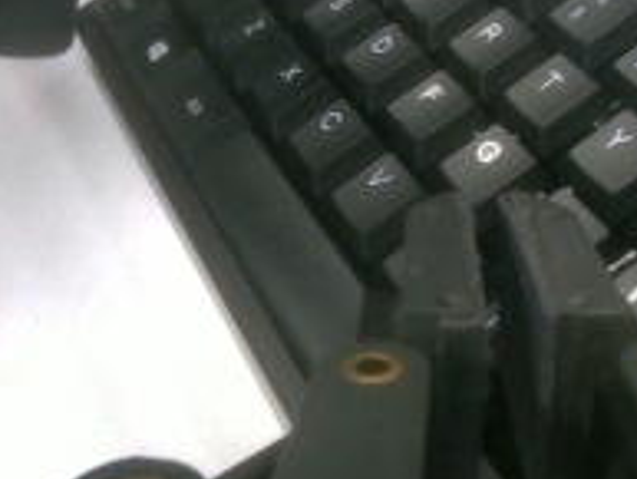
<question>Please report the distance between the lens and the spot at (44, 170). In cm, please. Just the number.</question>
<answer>19.8</answer>
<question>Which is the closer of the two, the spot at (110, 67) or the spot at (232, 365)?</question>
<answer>spot at (232, 365)</answer>
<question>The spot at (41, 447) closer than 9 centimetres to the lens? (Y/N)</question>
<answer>N</answer>
